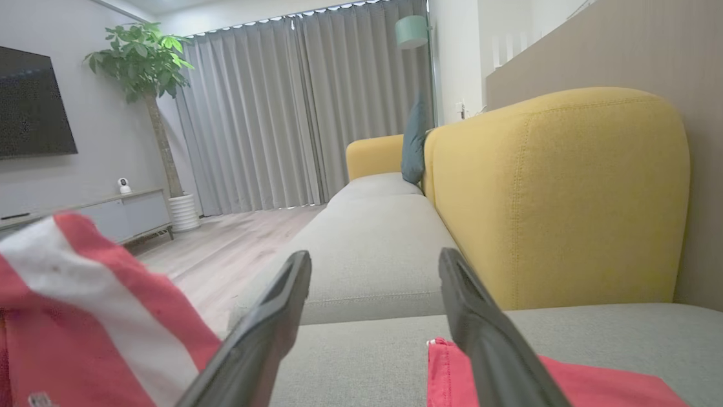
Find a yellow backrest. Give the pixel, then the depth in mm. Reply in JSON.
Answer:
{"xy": [557, 190], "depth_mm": 495}

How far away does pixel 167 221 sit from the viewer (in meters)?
3.001

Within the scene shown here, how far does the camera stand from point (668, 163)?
0.468m

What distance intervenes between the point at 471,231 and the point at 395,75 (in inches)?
128.22

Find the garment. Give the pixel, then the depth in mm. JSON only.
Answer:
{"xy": [86, 325], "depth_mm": 202}

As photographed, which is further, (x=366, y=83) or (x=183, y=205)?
(x=366, y=83)

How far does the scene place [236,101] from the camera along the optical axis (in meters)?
3.865

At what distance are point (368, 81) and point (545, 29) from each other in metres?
2.377

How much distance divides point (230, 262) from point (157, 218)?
1259 mm

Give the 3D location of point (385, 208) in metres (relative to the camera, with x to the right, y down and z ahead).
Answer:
(0.098, 0.024, 1.294)

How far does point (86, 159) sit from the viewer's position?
2.637 m

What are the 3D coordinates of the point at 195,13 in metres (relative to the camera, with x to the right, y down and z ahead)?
(-1.802, -2.063, 3.647)

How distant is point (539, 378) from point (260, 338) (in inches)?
2.40

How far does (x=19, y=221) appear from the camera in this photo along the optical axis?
1800 millimetres

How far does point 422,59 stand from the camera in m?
3.588

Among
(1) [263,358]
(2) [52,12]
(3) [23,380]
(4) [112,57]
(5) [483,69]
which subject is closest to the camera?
(1) [263,358]

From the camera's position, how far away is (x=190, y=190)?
385.0 centimetres

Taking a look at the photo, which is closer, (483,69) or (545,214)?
(545,214)

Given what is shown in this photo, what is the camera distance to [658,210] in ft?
1.573
